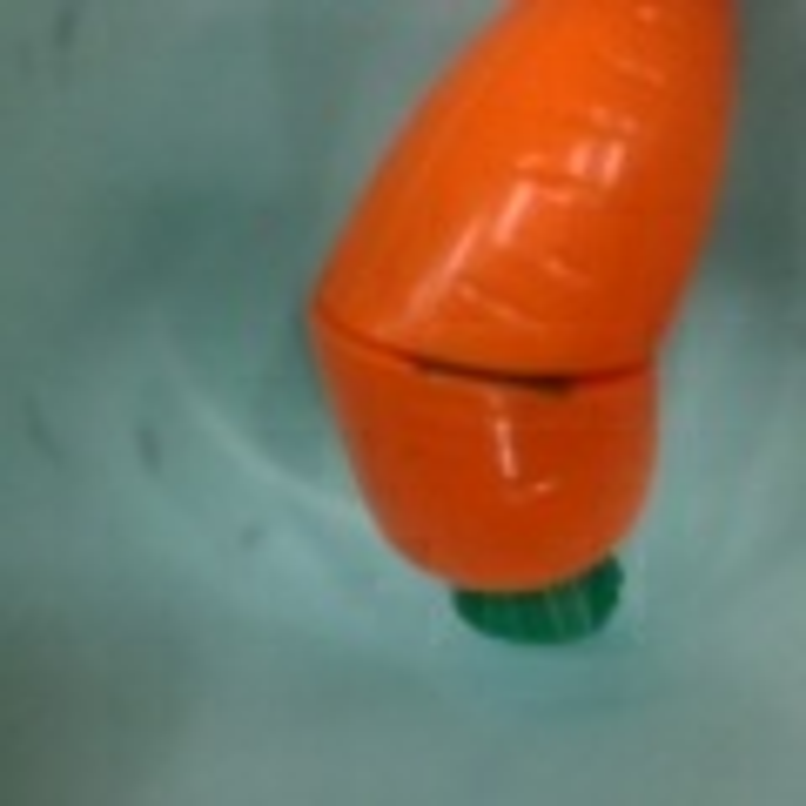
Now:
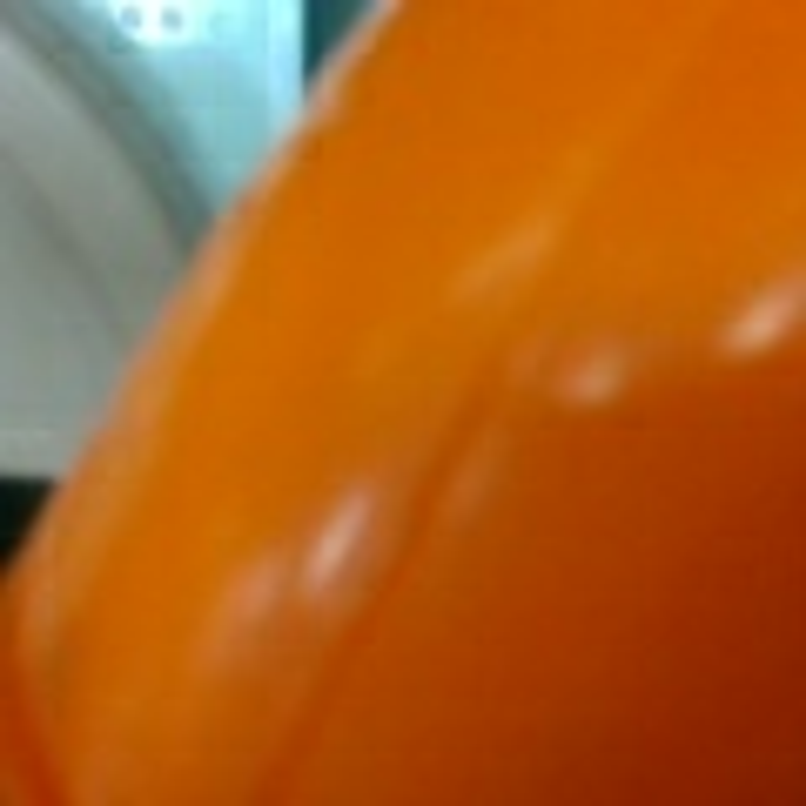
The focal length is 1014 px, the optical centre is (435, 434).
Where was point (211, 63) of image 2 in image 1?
out of view
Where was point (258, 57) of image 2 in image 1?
out of view
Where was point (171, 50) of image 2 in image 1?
out of view
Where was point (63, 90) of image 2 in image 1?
out of view
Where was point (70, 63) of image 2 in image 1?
out of view
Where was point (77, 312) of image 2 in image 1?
out of view
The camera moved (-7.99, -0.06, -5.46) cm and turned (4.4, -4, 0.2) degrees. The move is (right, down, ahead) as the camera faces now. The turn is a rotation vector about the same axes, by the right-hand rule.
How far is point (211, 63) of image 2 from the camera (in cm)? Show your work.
Same point in image 1: out of view, so can't triangulate
Estimated depth ≈ 13.7 cm
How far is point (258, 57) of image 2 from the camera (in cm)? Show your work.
Same point in image 1: out of view, so can't triangulate
Estimated depth ≈ 13.6 cm
